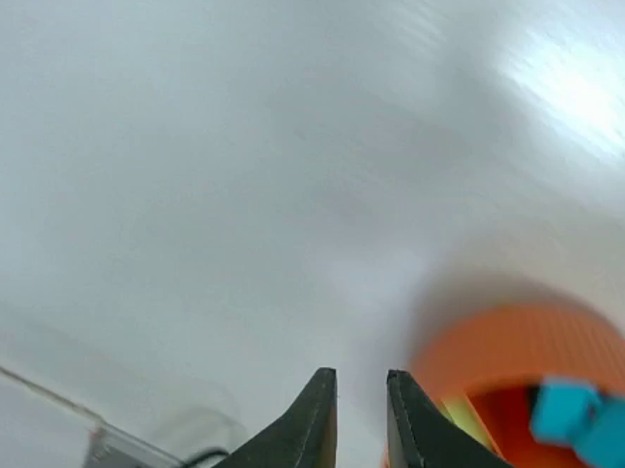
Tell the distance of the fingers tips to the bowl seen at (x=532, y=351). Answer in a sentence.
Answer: The gap from the gripper tips to the bowl seen at (x=532, y=351) is around 12.4 centimetres.
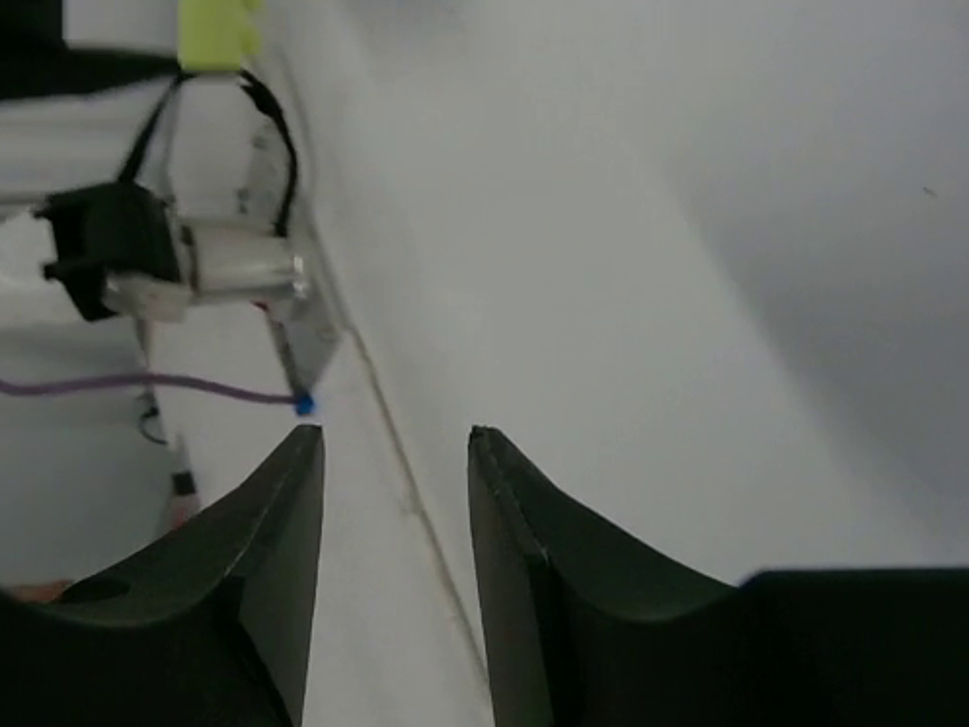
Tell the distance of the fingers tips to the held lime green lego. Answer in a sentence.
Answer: The gap from the gripper tips to the held lime green lego is around 19.4 centimetres.
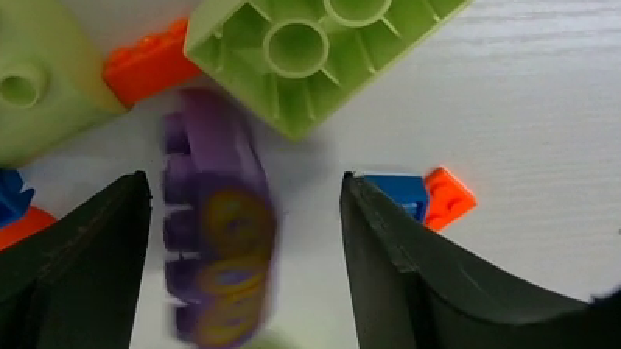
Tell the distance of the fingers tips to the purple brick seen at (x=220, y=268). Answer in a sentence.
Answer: The gap from the gripper tips to the purple brick seen at (x=220, y=268) is around 2.6 centimetres.
